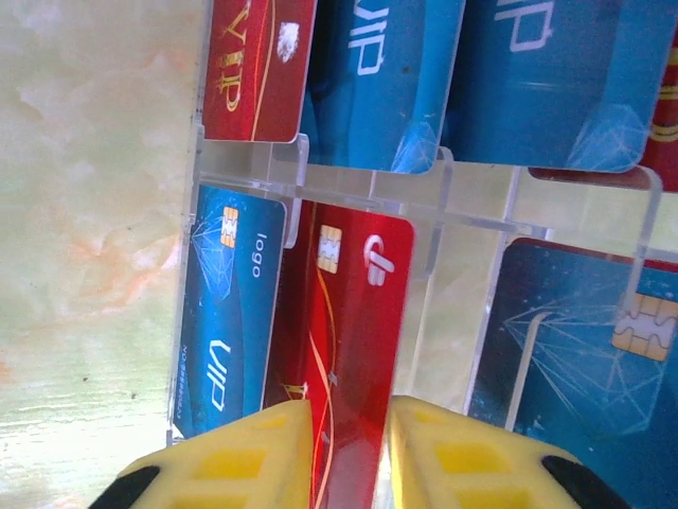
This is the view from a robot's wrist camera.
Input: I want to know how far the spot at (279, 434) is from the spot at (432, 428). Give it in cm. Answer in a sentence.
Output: The 3D distance between the spot at (279, 434) and the spot at (432, 428) comes to 2.8 centimeters.
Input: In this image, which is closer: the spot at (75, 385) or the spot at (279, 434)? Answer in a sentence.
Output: Weighing the spot at (75, 385) against the spot at (279, 434) for camera distance, the nearer is the spot at (279, 434).
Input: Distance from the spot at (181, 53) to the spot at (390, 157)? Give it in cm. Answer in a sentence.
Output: The distance of the spot at (390, 157) from the spot at (181, 53) is about 8.4 centimeters.
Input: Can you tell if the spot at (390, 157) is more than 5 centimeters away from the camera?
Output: Yes.
